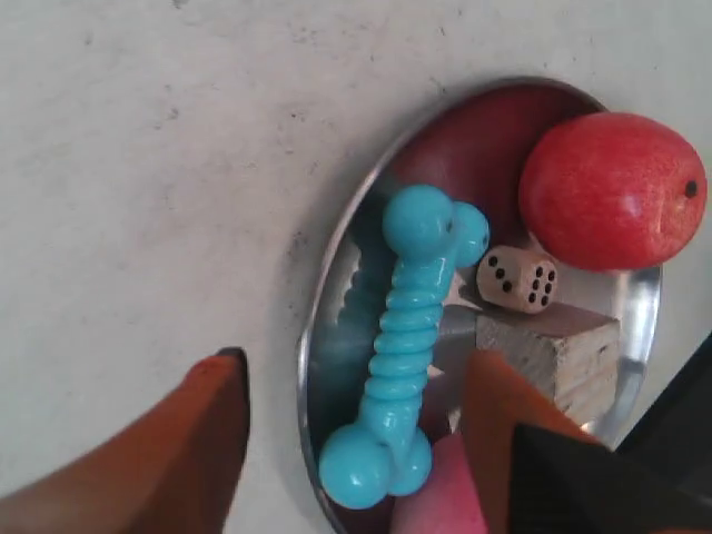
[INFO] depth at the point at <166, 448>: 0.077 m
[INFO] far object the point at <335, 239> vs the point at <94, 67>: the point at <335, 239>
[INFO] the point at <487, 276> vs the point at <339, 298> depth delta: 0.040 m
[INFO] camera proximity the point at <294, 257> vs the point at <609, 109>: the point at <294, 257>
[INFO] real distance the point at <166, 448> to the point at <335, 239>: 0.136 m
